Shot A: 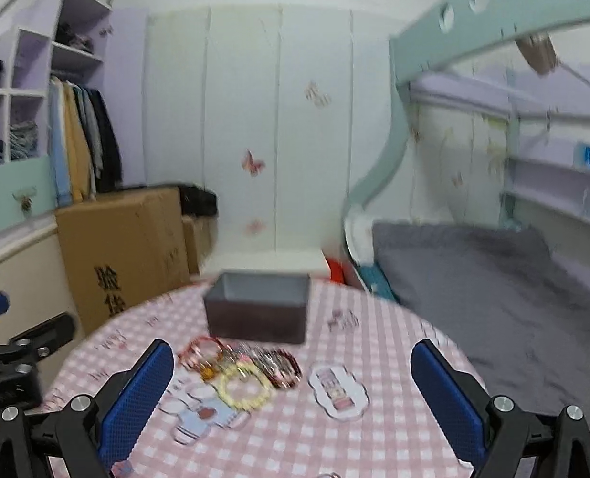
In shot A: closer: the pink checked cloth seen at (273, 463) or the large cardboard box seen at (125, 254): The pink checked cloth.
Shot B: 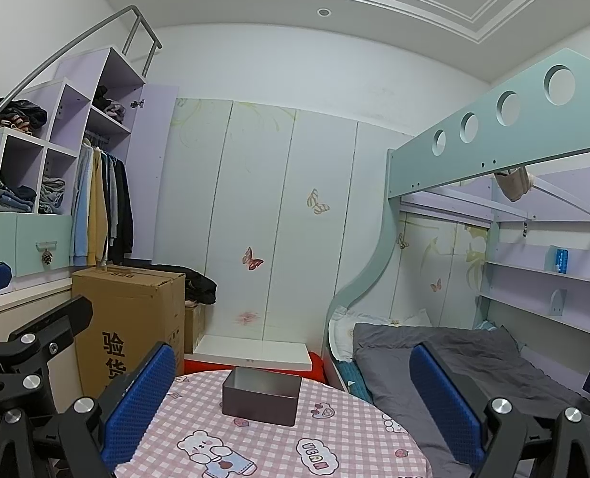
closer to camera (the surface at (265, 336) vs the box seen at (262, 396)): The box seen at (262, 396).
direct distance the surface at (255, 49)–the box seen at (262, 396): 204.1 cm.
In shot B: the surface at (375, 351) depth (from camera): 136.5 cm.
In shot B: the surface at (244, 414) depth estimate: 47.8 cm.
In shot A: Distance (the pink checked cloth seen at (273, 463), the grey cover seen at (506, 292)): 104.3 cm.
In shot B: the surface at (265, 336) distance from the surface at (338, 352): 48.9 cm.
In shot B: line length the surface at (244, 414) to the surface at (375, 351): 104.4 cm.
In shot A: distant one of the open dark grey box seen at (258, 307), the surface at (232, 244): The surface at (232, 244).
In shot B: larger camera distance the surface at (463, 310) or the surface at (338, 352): The surface at (463, 310).
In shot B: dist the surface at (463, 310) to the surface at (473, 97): 168.1 cm.
